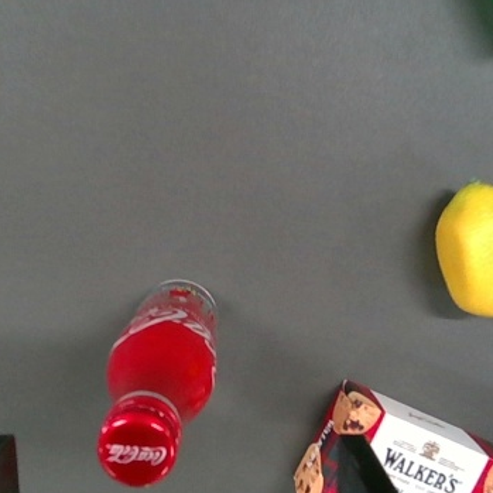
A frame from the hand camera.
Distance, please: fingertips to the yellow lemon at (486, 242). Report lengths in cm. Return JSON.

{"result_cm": 24.3}

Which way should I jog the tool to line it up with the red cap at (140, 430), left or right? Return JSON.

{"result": "left"}

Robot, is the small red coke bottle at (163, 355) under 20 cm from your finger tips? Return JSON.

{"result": true}

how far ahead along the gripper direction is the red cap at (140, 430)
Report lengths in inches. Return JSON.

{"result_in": 1.3}

